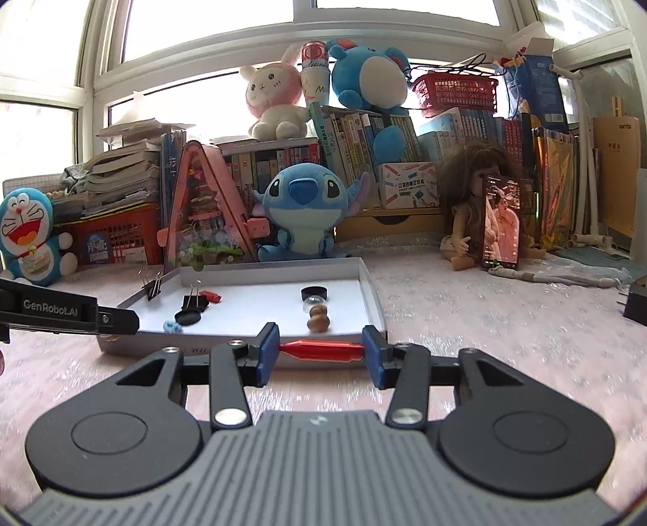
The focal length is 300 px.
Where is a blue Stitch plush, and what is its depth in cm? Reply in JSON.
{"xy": [306, 200], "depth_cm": 49.1}
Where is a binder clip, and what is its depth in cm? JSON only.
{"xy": [153, 287], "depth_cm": 38.6}
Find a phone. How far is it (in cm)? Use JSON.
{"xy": [502, 194], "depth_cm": 45.9}
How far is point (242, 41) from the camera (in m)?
0.667
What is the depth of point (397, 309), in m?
0.350
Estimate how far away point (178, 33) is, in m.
0.701
